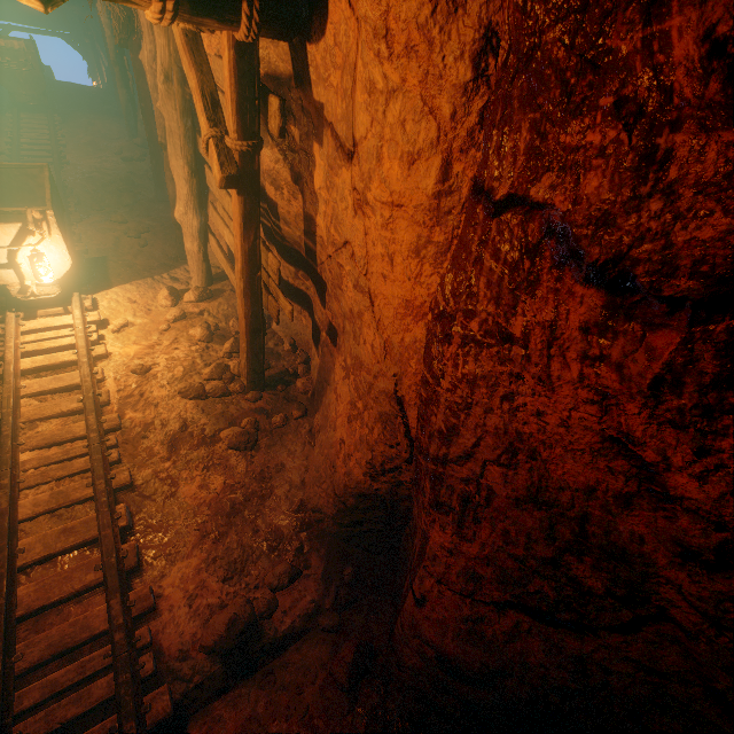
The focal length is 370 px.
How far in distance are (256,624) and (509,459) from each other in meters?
2.69

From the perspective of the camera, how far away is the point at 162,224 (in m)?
7.62

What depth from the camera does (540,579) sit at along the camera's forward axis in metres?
1.93

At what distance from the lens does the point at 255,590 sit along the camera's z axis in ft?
10.8

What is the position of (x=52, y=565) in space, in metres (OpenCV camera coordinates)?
(-2.71, 1.71, 3.16)

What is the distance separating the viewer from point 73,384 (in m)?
4.41

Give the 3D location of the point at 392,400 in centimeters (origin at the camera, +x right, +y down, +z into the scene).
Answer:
(19, 25, 269)

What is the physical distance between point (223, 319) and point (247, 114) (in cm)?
365

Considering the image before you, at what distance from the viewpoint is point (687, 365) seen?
3.54 ft

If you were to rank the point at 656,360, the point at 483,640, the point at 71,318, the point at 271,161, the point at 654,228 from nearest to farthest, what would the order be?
the point at 654,228 → the point at 656,360 → the point at 483,640 → the point at 271,161 → the point at 71,318

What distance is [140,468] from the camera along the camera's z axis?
13.0 ft

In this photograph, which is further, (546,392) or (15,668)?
(15,668)

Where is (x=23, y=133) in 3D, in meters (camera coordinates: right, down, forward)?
(-8.52, -5.79, 9.10)

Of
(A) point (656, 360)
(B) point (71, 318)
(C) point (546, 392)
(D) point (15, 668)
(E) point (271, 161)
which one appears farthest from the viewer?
(B) point (71, 318)

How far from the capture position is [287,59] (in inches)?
115

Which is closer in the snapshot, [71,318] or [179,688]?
[179,688]

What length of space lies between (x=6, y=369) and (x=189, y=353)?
1.93m

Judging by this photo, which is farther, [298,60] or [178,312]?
[178,312]

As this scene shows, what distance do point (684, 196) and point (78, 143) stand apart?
13.5 meters

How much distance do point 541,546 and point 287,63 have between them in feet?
12.6

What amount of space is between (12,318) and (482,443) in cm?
611

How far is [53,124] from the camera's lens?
9836 mm

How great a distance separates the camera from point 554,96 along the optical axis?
1.22m
